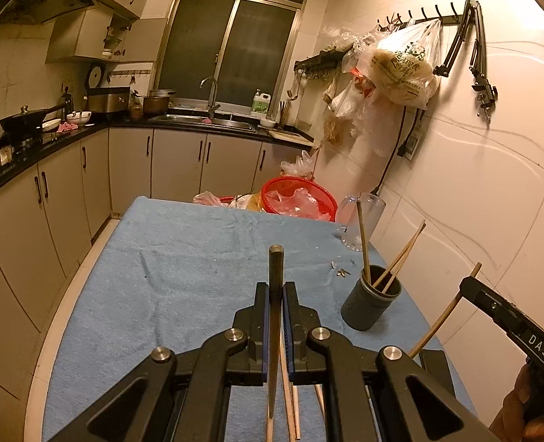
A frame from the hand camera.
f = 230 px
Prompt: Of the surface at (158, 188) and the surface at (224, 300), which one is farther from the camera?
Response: The surface at (158, 188).

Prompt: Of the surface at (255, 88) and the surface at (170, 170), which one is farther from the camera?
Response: The surface at (255, 88).

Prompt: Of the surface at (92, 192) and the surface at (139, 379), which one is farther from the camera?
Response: The surface at (92, 192).

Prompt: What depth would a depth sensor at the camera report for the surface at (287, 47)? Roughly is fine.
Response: 1.6 meters.

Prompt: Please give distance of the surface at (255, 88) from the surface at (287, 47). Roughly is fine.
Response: 0.5 meters.

